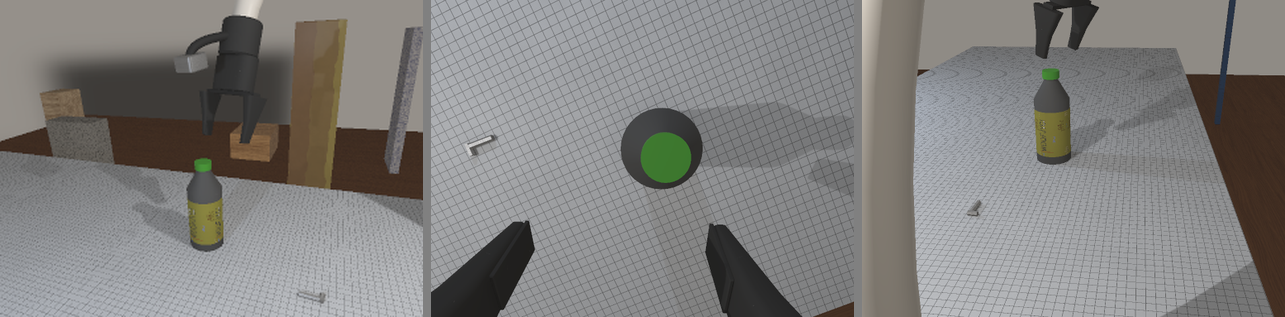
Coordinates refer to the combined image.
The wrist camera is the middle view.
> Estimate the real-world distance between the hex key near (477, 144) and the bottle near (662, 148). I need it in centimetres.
About 27 cm, straight-line.
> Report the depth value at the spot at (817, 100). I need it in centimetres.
I'd estimate 31 cm.
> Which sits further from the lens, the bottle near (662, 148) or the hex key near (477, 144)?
The hex key.
